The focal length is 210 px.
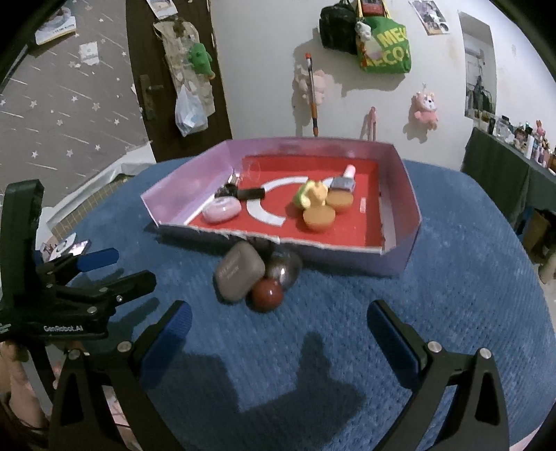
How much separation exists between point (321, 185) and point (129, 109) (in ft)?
3.085

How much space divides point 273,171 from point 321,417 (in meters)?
0.379

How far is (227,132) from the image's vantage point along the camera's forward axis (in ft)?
4.876

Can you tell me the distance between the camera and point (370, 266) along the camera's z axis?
0.595ft

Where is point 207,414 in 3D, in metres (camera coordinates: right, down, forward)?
(-0.052, 0.128, 0.112)

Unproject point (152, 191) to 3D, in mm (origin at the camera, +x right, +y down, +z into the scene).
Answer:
(-179, -71, 258)

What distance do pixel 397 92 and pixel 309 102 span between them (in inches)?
23.39

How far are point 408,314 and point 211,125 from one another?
5.021 ft

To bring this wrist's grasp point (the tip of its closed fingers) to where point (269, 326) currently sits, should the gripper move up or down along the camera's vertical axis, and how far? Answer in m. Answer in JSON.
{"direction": "down", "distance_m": 0.035}

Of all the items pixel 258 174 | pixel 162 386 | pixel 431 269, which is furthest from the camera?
pixel 258 174

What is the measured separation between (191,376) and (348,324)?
0.442 ft

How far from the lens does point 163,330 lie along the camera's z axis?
77 mm

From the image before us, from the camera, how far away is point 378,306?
9.9 cm

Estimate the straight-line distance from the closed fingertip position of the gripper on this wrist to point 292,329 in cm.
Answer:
5.0

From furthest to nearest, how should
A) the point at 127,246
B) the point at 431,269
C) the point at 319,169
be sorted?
the point at 319,169 > the point at 127,246 > the point at 431,269

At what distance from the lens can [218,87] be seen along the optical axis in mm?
1223

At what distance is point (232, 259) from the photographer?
0.633 ft

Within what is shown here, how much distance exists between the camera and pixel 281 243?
0.189 meters

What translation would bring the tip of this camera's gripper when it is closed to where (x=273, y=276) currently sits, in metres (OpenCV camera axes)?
(-0.006, -0.006, 0.052)

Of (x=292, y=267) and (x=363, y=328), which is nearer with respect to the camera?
(x=363, y=328)

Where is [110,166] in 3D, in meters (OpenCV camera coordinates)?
(-0.682, -0.304, 0.625)

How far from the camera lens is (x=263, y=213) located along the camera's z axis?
0.290 m

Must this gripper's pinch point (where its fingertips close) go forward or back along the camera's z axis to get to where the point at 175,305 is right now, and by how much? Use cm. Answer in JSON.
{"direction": "back", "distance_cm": 3.1}

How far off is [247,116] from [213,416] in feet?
5.579

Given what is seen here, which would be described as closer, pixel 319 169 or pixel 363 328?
pixel 363 328

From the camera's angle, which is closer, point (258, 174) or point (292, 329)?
point (292, 329)

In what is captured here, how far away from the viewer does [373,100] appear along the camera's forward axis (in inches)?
41.87
